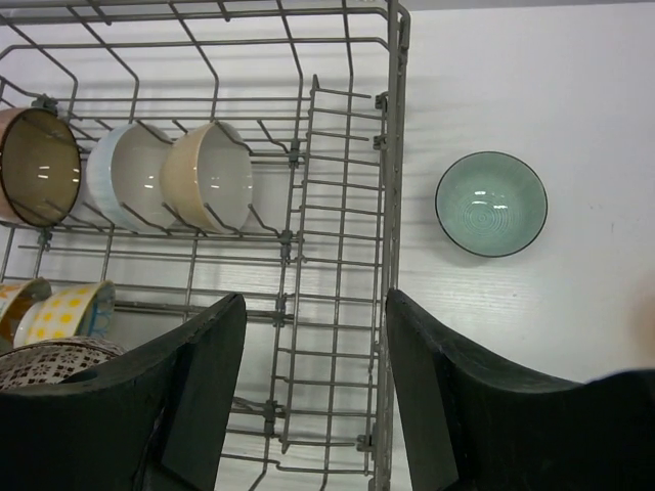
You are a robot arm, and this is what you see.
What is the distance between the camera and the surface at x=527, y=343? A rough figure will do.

about 436 mm

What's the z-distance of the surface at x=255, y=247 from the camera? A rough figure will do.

about 484 mm

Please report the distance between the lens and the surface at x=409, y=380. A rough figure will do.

about 107 mm

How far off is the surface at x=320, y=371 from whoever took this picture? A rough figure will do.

about 448 mm

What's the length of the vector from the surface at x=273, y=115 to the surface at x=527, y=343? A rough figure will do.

about 402 mm

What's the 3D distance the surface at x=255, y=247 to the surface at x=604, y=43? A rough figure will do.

about 493 mm

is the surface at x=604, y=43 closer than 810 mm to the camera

yes

